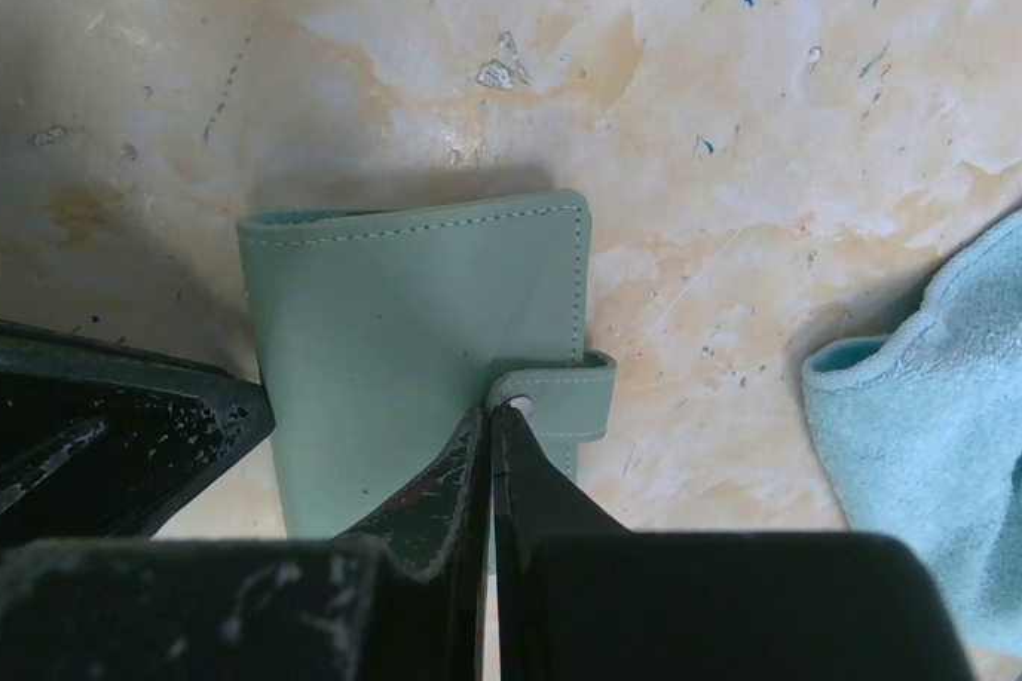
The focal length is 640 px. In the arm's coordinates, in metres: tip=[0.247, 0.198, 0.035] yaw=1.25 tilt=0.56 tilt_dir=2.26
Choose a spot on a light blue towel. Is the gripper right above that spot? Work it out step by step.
Light blue towel: pixel (973, 412)
Where the gripper would land: (470, 374)
Error right in the image ≈ 0.167 m
Error up in the image ≈ -0.030 m
Image right, in the arm's axes = (cos(yaw), sin(yaw)) = (cos(1.25), sin(1.25)) = (0.315, 0.949)
Image up, in the arm's axes = (-sin(yaw), cos(yaw)) = (-0.949, 0.315)
Move = error right × image right + error up × image up = 0.167 × (0.315, 0.949) + (-0.030) × (-0.949, 0.315) = (0.081, 0.149) m
New position = tip + move = (0.247, 0.198) + (0.081, 0.149) = (0.328, 0.347) m
Distance to move = √(0.081² + 0.149²) = 0.170 m
Lined up (within 0.02 m)? 0.170 ≥ 0.02, so no
